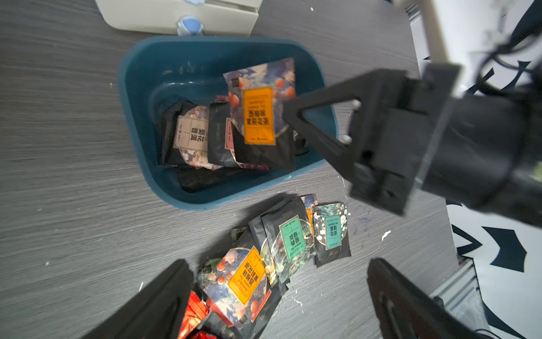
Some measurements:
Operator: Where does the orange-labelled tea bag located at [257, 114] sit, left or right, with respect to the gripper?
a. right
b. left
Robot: b. left
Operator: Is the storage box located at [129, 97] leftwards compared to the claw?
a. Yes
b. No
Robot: a. Yes
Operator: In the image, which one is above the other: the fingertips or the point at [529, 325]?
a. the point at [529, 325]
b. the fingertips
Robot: b. the fingertips
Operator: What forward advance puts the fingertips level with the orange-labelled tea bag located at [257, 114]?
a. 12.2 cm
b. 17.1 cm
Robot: a. 12.2 cm
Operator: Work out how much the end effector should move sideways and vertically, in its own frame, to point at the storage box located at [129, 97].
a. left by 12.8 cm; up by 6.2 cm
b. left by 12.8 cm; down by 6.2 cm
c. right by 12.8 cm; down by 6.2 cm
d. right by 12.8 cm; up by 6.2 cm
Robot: a. left by 12.8 cm; up by 6.2 cm
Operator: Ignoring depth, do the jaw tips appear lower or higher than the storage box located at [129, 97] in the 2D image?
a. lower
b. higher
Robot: a. lower
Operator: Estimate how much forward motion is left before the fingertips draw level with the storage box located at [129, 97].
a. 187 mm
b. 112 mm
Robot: b. 112 mm
